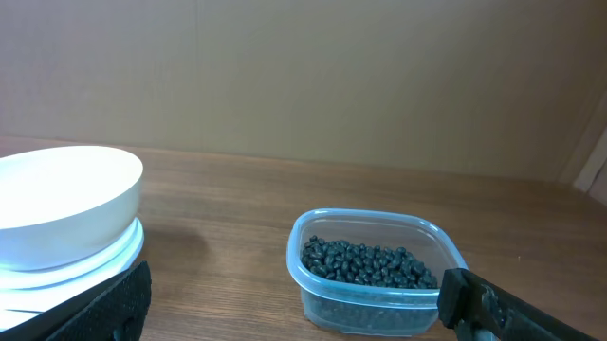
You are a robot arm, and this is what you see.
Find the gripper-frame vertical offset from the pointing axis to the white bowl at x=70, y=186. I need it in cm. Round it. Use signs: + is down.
10
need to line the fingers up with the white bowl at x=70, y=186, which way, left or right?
left
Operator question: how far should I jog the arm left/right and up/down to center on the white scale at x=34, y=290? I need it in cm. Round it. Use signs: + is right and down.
(-24, 14)
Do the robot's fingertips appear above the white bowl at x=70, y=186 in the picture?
no
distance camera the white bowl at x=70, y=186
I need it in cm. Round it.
36
